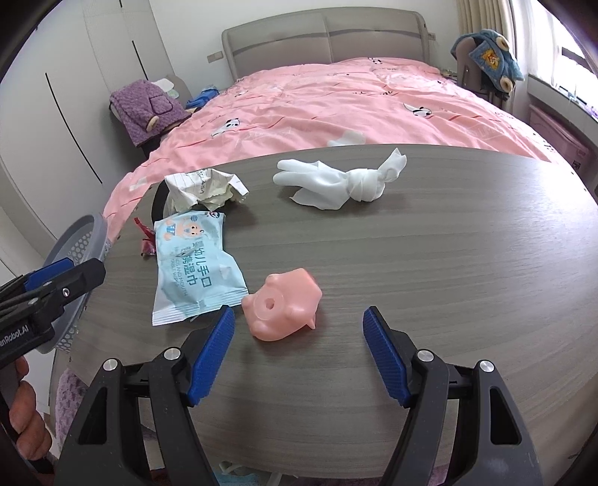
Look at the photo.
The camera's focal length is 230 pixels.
narrower than 32 mm, the pink toy seen at [282, 307]? -> No.
What's the camera depth reading for the grey counter seen at [411, 280] in millimeters? -> 139
